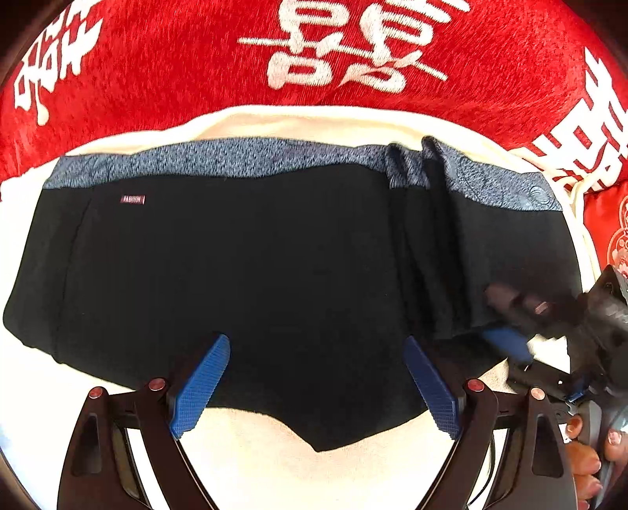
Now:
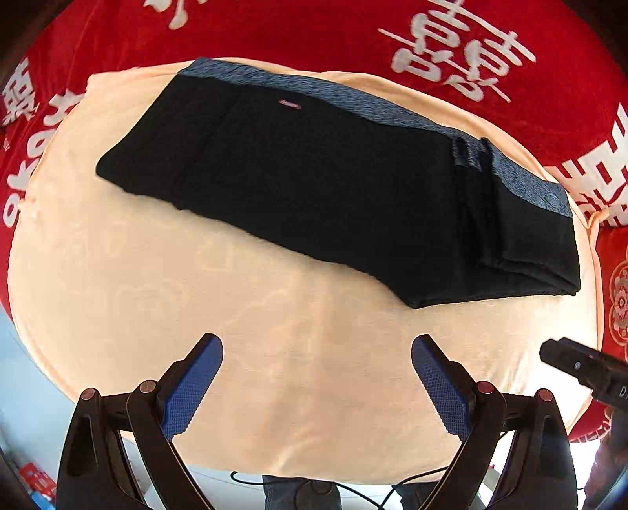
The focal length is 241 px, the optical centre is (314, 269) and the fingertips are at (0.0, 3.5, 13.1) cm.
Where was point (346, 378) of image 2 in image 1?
out of view
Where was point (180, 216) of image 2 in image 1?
[63, 370]
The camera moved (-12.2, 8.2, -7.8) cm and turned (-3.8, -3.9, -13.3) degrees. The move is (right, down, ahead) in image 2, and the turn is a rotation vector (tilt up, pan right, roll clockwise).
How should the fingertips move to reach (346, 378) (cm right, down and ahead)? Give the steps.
In image 1: out of view, so can't triangulate
Depth by eye ≈ 19.3 cm
Right of the camera ≈ 2.8 cm
Down from the camera ≈ 9.5 cm
Offset = (right, down, depth) - fingertips = (2.8, 9.5, 19.3) - (0.0, 3.5, 13.1) = (2.8, 6.0, 6.2) cm
Between the fingers? no
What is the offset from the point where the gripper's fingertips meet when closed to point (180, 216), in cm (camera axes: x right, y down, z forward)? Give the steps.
In image 1: (63, 370)
Lens distortion: too large to triangulate
Depth by eye ≈ 21.2 cm
Right of the camera ≈ -13.5 cm
Down from the camera ≈ -5.3 cm
Offset = (right, down, depth) - fingertips = (-13.5, -5.3, 21.2) - (0.0, 3.5, 13.1) = (-13.5, -8.8, 8.1) cm
Between the fingers? no
